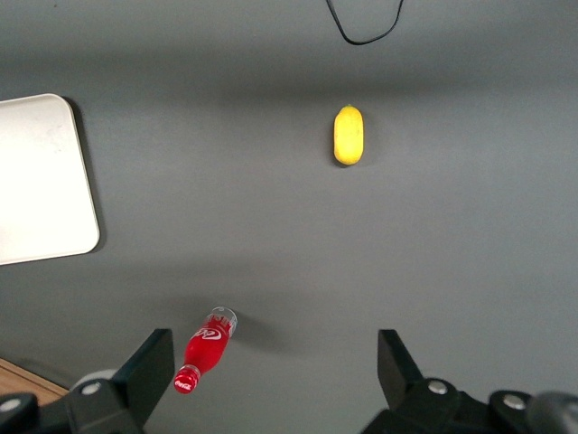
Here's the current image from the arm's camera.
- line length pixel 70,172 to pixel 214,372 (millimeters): 409
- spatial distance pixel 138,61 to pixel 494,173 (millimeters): 578
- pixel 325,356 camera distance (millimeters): 618
